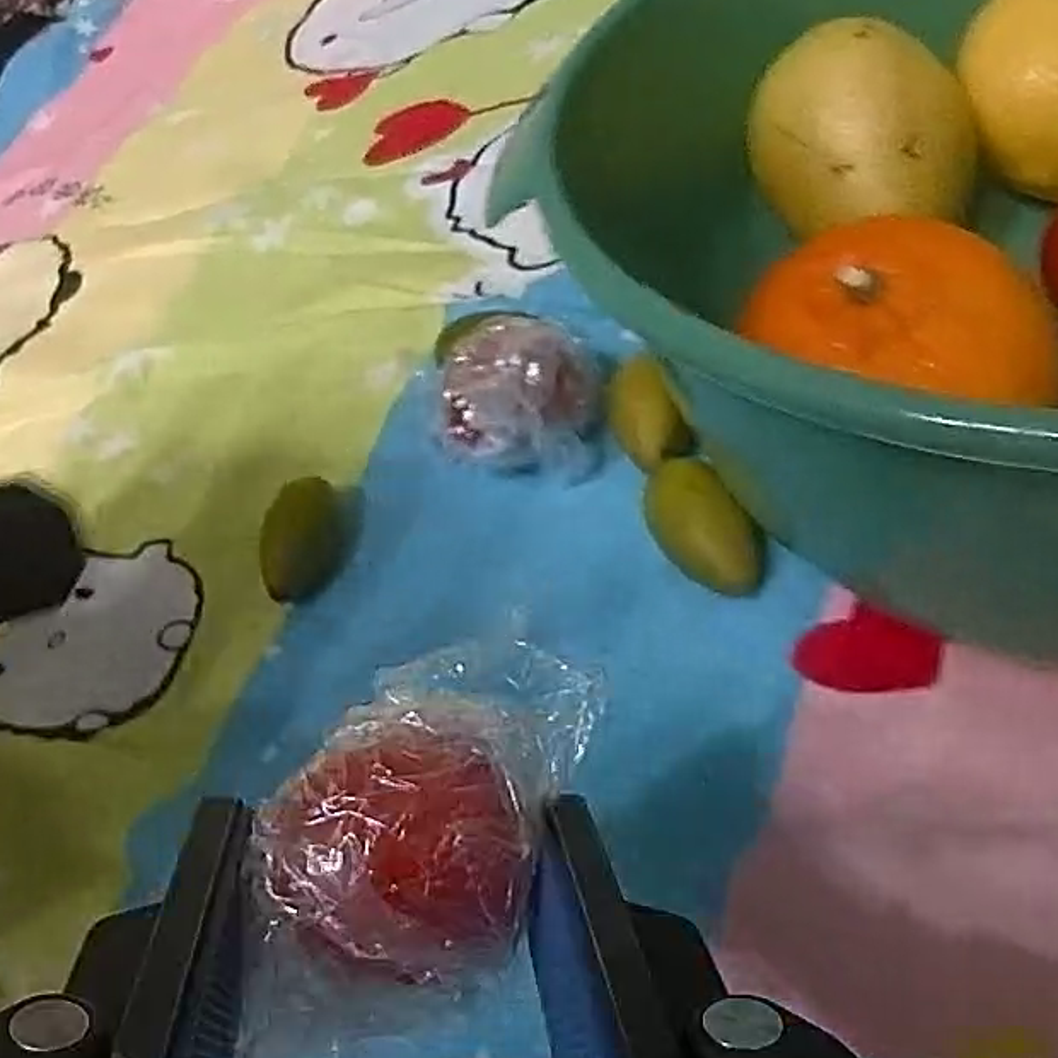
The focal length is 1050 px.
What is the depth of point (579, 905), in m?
0.095
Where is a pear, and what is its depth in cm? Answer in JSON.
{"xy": [859, 123], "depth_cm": 19.4}
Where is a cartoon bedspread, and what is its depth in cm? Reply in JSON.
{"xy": [995, 925], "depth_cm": 12.9}
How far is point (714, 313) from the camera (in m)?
0.209
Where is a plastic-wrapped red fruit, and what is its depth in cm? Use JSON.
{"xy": [406, 857], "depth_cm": 10.1}
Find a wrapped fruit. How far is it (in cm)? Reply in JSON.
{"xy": [517, 396], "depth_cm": 21.6}
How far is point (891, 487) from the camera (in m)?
0.121
